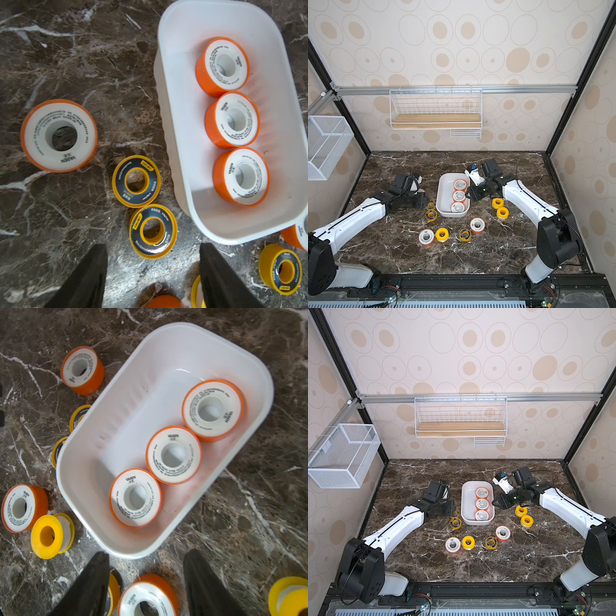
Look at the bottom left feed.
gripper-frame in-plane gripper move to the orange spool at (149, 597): Right by 3 millimeters and down by 138 millimeters.
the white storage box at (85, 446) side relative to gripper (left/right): Left.
